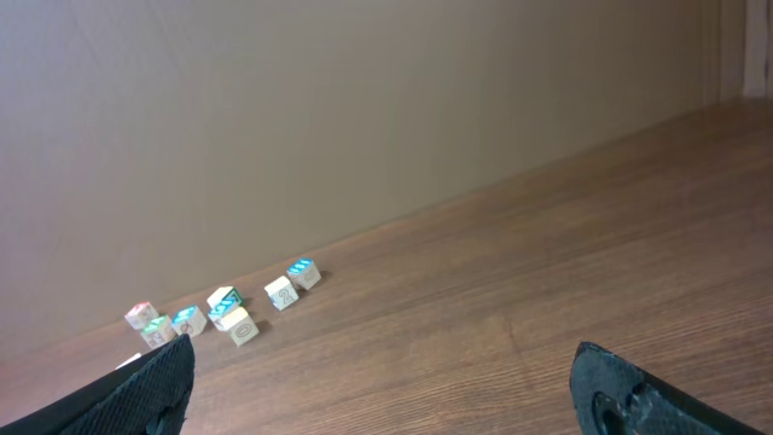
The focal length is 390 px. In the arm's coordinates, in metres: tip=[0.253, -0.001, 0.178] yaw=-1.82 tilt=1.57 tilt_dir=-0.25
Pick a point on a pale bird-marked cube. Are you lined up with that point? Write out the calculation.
Pale bird-marked cube: at (239, 326)
Where the gripper would land, going straight down: below the image
Error right in the image ≈ -0.252 m
Error up in the image ≈ 0.303 m
Image right, in the arm's axes = (cos(yaw), sin(yaw)) = (cos(-1.82), sin(-1.82)) = (-0.247, -0.969)
Image up, in the arm's axes = (-sin(yaw), cos(yaw)) = (0.969, -0.247)
Move = error right × image right + error up × image up = -0.252 × (-0.247, -0.969) + 0.303 × (0.969, -0.247) = (0.356, 0.169) m
Target = tip + move = (0.253, -0.001) + (0.356, 0.169) = (0.609, 0.168) m
Length of the move = √(0.356² + 0.169²) = 0.394 m
Lined up (within 0.02 m)? 0.394 ≥ 0.02, so no
